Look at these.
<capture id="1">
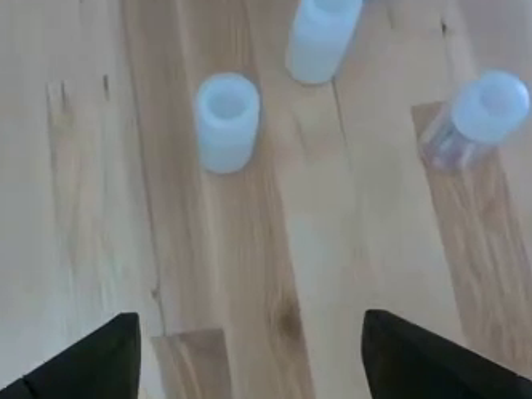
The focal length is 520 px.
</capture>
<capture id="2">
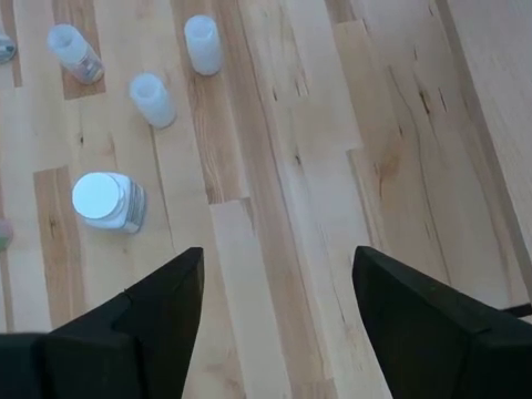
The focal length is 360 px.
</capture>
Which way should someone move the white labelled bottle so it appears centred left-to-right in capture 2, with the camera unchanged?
Right
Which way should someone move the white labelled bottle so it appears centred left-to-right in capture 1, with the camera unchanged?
Left
